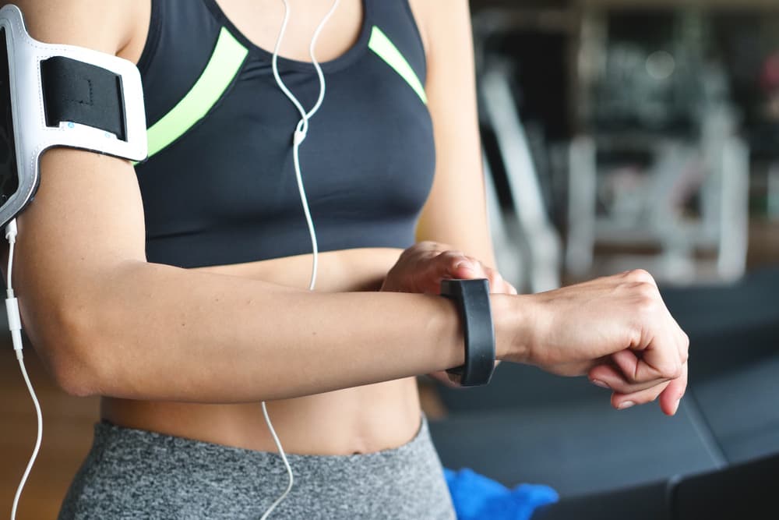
- camera range to the black wristband: 73.3 centimeters
- the black wristband length estimate: 6.0 centimeters
- the black wristband width: 1.7 centimeters
